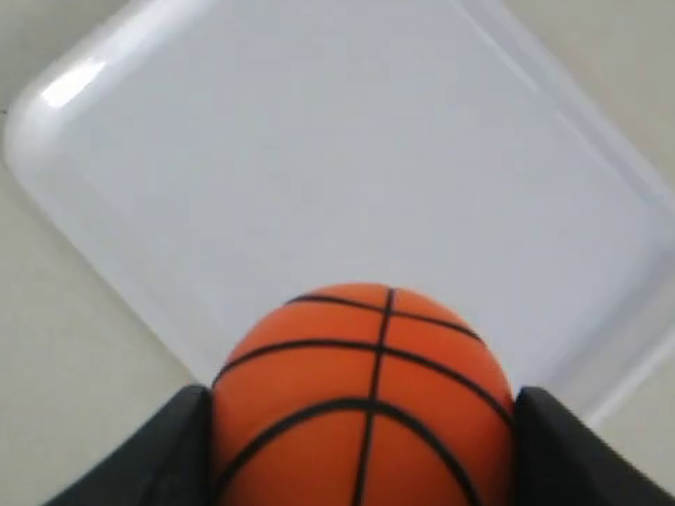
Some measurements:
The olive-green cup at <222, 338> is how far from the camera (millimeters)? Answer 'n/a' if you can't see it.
n/a

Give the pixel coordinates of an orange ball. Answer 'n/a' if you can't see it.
<361, 457>

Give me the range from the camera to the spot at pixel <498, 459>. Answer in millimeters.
106 mm

